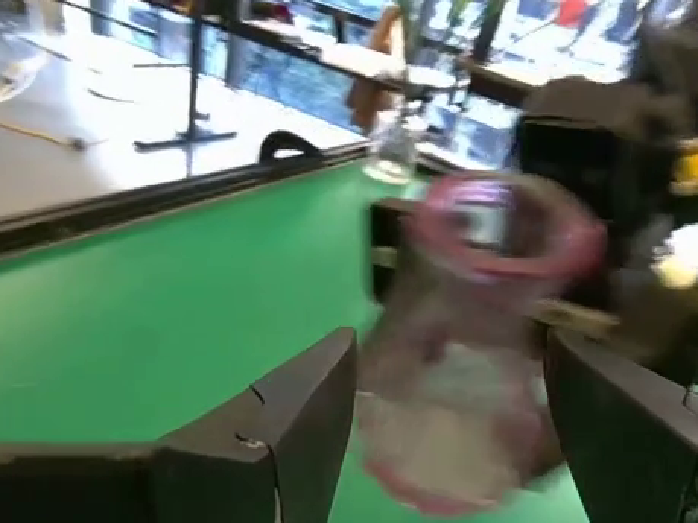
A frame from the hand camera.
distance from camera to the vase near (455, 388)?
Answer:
About 12.6 cm.
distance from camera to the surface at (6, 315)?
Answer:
About 30.9 cm.
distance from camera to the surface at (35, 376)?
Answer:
About 27.3 cm.
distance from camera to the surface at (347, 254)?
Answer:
About 46.7 cm.
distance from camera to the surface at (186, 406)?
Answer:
About 27.4 cm.
